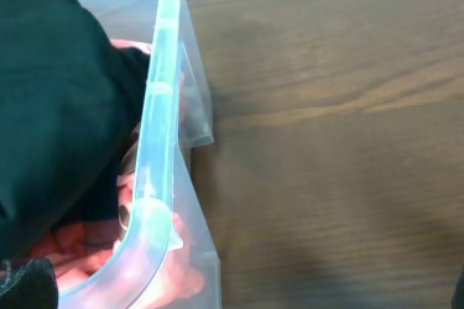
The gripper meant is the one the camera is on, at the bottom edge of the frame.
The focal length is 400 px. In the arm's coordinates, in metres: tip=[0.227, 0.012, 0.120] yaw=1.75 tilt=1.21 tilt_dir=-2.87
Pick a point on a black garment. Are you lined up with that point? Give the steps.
Black garment: at (4, 89)
Going straight down, the gripper lands: below the picture
Error right in the picture ≈ -0.115 m
Error up in the picture ≈ 0.103 m
Picture right, in the arm's axes = (cos(yaw), sin(yaw)) = (cos(1.75), sin(1.75)) = (-0.178, 0.984)
Picture up, in the arm's axes = (-sin(yaw), cos(yaw)) = (-0.984, -0.178)
Move = error right * picture right + error up * picture up = -0.115 * (-0.178, 0.984) + 0.103 * (-0.984, -0.178) = (-0.081, -0.131) m
New position = tip + move = (0.227, 0.012) + (-0.081, -0.131) = (0.146, -0.119) m
Distance to move = sqrt((-0.081)^2 + (-0.131)^2) = 0.154 m
Lined up (within 0.02 m)? 0.154 >= 0.02, so no
